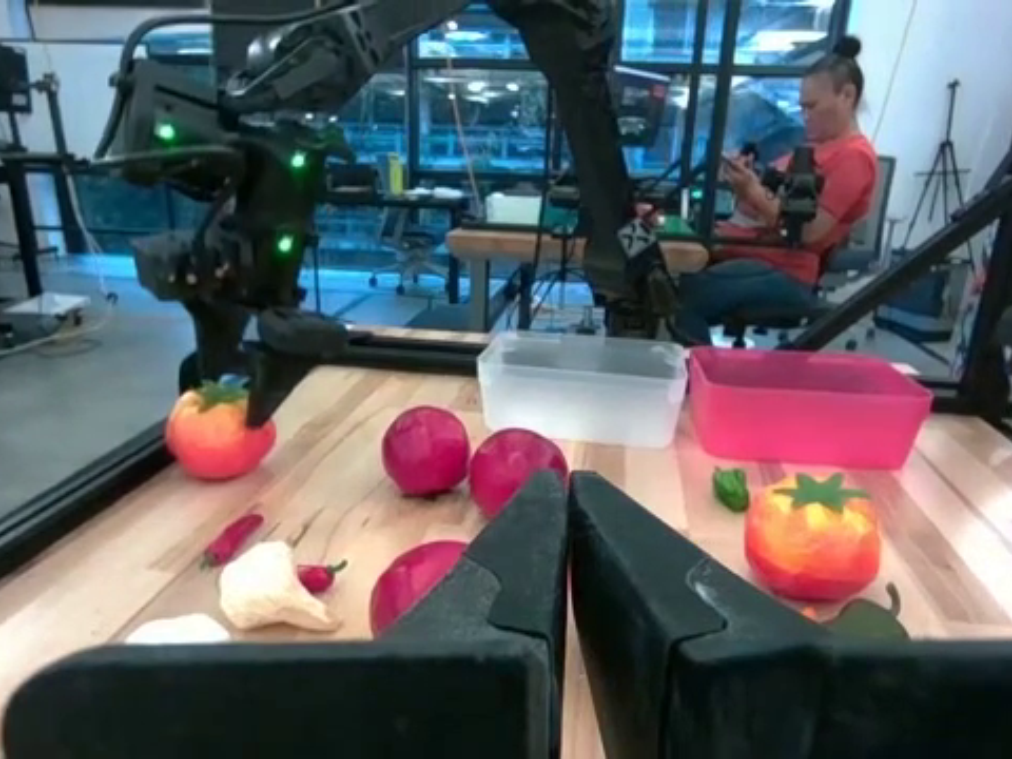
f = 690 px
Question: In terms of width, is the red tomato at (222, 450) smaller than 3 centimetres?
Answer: no

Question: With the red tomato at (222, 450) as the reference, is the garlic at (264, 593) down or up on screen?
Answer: down

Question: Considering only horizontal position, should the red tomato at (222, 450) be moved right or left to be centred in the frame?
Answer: right

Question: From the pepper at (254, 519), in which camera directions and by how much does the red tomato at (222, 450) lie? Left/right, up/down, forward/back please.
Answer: left: 3.8 centimetres / up: 4.3 centimetres / forward: 4.2 centimetres

